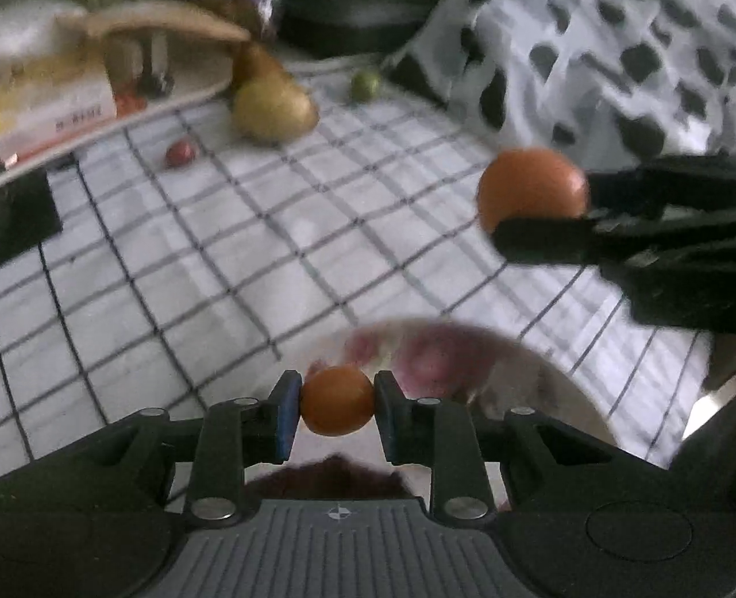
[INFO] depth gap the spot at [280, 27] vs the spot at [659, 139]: 0.06 metres
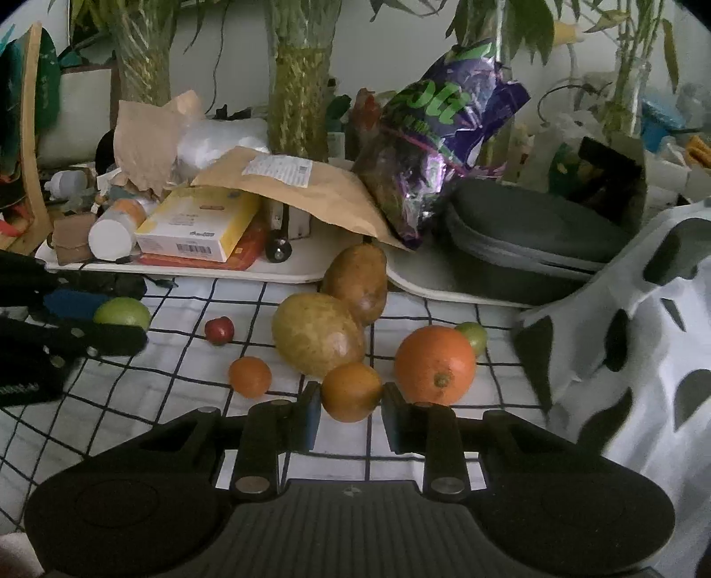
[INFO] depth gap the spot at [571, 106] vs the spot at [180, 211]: 0.32 metres
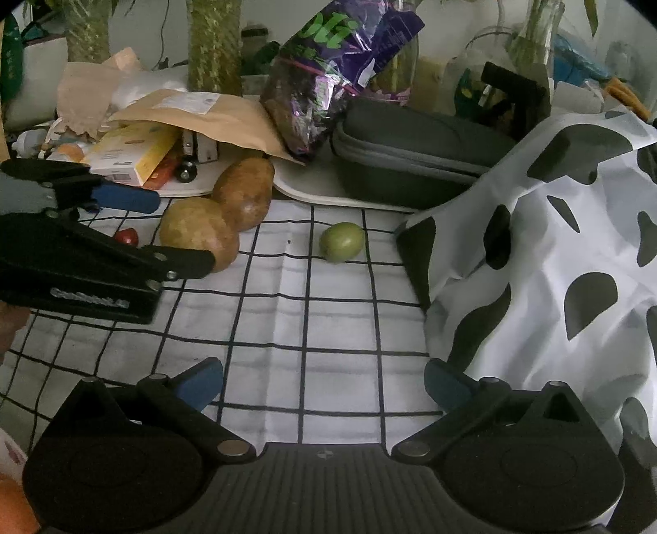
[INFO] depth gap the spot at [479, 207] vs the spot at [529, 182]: 0.03 metres
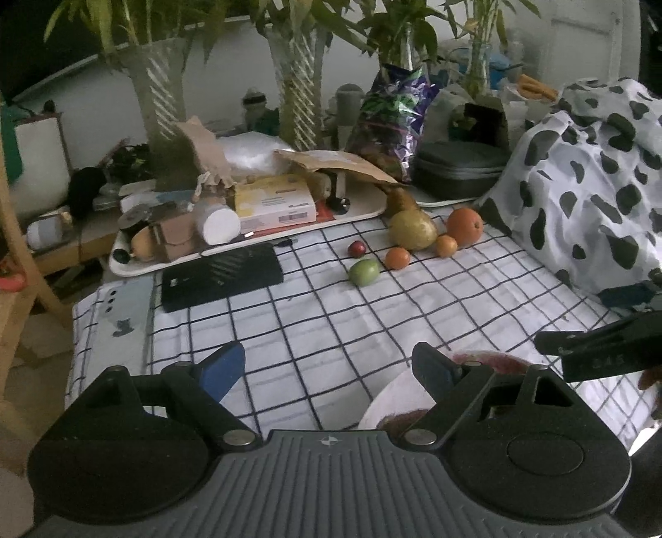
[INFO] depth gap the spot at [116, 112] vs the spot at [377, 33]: 0.21 metres
